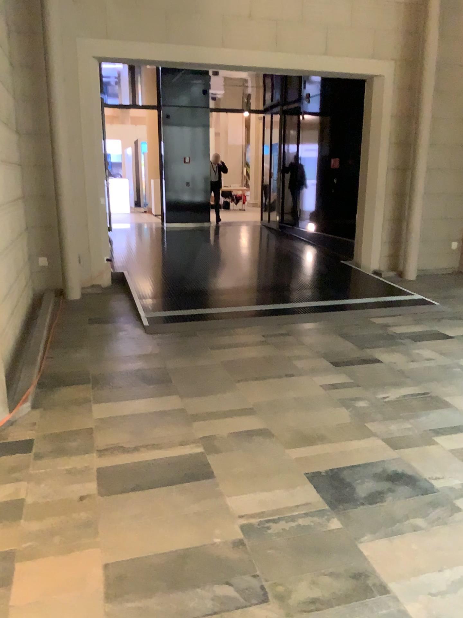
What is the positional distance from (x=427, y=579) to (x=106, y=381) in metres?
2.59

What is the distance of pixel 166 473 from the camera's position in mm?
2715

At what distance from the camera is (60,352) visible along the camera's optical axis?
14.5ft

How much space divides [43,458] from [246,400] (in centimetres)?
138

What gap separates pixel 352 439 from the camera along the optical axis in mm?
3053

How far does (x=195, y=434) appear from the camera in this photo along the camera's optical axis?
10.3 ft

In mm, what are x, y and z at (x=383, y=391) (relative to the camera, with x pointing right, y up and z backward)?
(1101, -611, -3742)

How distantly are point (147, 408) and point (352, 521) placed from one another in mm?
1625

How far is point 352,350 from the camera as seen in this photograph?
4.62 m

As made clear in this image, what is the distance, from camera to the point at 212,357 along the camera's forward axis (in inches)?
175

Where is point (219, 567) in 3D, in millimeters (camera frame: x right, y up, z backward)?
(-52, -1040, -2053)

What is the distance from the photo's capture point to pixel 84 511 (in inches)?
94.3

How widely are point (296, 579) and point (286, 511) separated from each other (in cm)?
42

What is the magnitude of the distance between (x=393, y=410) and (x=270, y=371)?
1.04 meters

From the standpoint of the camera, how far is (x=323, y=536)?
7.34 feet

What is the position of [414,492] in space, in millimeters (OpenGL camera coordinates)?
(899, -913, -2531)

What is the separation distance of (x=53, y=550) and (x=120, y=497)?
0.42m

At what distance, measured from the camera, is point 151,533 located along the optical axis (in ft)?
7.38
